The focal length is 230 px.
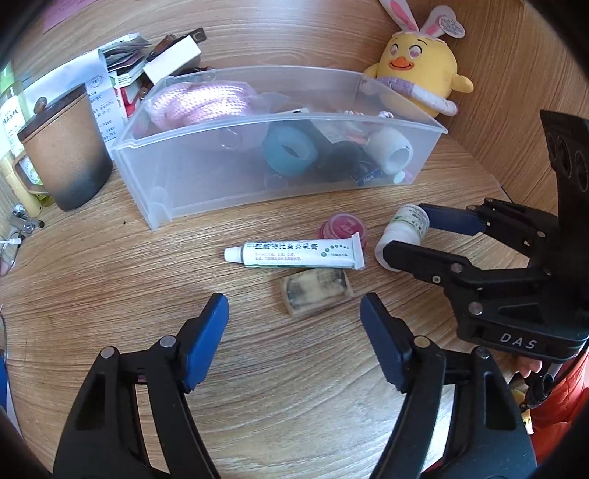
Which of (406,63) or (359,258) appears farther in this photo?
(406,63)

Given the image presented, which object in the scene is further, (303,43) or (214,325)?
(303,43)

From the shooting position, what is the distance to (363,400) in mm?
98

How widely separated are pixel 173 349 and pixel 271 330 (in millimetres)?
64

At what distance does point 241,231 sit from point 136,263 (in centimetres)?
8.4

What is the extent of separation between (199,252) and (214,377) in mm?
82

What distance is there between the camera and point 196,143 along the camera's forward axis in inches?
4.38

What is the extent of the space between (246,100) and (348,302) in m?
0.134

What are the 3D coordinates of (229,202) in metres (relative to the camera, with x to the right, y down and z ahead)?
(-0.049, -0.027, 0.165)

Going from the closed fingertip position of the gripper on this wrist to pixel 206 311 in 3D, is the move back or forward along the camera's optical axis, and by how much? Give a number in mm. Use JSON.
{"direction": "back", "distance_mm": 39}

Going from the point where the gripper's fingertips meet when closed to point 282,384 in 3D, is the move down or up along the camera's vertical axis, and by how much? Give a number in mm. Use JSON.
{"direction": "down", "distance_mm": 43}

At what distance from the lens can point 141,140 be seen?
95mm

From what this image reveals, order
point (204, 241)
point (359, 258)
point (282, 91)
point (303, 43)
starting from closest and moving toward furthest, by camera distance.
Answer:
point (359, 258) < point (204, 241) < point (282, 91) < point (303, 43)

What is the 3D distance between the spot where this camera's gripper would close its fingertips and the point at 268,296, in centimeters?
1.5

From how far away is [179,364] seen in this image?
6.2cm

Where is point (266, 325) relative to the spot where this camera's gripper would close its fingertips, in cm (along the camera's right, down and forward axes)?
(-1.6, 1.5, -0.9)

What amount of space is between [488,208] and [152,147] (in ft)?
0.748

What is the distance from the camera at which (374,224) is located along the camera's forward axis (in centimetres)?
17.6

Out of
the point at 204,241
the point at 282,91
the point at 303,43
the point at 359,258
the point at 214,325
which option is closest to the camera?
the point at 214,325

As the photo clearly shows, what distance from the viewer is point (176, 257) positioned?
0.462ft

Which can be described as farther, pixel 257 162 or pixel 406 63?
pixel 406 63

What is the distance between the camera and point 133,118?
107mm

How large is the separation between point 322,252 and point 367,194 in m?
0.096

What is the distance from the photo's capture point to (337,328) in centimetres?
12.4

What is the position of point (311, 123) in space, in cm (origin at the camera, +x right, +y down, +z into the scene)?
(1.1, -6.9, 12.4)

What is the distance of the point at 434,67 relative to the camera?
8.69 inches

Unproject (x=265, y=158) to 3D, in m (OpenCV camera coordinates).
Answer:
(-0.019, -0.051, 0.140)
